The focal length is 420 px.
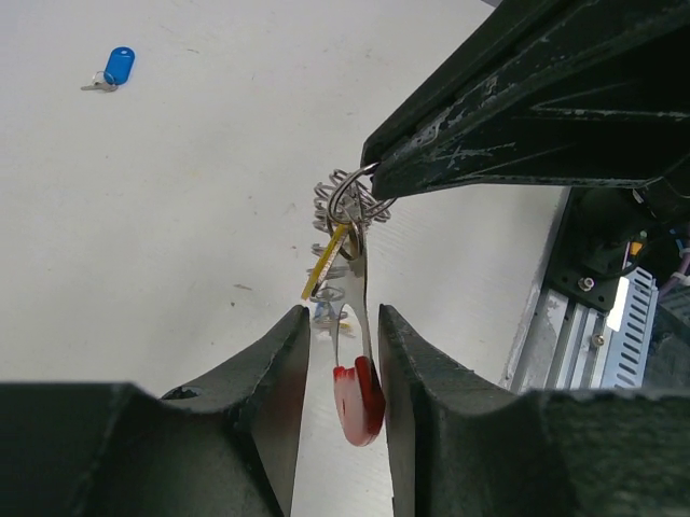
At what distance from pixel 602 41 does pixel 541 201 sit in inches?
15.83

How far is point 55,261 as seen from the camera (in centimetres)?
33.6

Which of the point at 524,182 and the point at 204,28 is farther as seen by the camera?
the point at 204,28

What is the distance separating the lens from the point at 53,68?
40.1 cm

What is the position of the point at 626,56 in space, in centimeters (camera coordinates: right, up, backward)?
(5.6, 4.1, -8.3)

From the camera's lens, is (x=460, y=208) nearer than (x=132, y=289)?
No

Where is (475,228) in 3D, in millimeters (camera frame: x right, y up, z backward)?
(128, 33, -415)

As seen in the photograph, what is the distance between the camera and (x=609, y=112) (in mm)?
93

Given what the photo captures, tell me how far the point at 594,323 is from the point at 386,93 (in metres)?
0.32

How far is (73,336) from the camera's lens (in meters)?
0.32

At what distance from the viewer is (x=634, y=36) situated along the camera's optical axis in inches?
2.85

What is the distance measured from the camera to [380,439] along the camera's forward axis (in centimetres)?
32.8

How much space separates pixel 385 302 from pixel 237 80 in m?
0.27

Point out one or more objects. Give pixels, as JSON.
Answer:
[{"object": "keyring", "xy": [347, 198]}]

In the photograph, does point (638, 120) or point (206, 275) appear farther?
point (206, 275)

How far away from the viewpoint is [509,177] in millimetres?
109

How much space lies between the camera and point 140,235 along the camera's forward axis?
0.36m

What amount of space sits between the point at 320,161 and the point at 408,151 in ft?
1.08
